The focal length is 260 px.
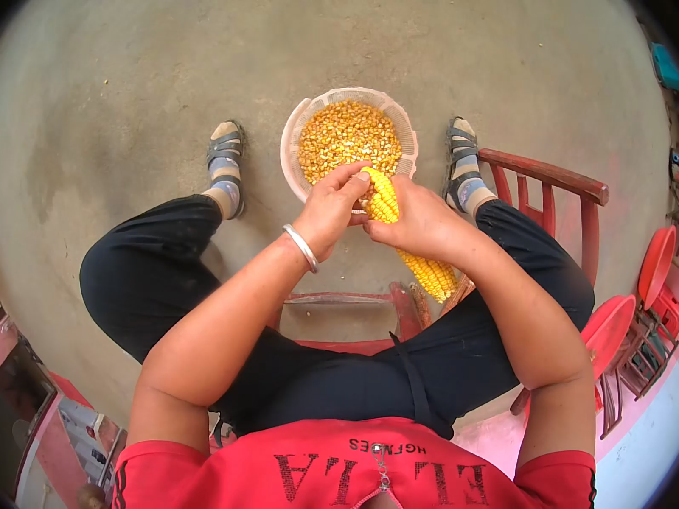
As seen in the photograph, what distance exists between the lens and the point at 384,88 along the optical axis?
1.719 feet

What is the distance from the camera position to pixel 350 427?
0.670 ft

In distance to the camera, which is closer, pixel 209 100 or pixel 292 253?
pixel 292 253

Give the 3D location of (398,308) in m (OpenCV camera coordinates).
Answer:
(0.149, 0.135, 0.638)

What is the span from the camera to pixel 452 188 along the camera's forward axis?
0.583 metres

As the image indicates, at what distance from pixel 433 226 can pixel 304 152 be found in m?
0.405

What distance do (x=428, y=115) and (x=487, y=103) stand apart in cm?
18.4

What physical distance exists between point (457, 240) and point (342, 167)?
164mm

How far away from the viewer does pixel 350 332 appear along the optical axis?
2.735ft

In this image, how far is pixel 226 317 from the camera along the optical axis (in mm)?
218

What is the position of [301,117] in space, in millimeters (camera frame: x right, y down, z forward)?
(-76, -285, 483)

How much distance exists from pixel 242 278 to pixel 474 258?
223 mm

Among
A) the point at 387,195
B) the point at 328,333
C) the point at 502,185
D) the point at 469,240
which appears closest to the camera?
the point at 469,240

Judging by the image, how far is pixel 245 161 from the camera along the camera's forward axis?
0.588 meters

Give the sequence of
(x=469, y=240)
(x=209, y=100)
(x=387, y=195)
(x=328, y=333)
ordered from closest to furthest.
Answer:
(x=469, y=240), (x=387, y=195), (x=209, y=100), (x=328, y=333)

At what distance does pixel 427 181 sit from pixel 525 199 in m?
0.257

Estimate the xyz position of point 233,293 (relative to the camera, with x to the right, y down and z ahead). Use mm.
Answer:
(-100, 36, 231)

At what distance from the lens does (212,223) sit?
0.410m

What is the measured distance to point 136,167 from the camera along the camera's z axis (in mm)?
550

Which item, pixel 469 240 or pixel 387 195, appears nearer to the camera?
pixel 469 240

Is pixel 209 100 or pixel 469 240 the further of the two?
pixel 209 100

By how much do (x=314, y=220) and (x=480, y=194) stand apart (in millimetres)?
421

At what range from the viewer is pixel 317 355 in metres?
0.348
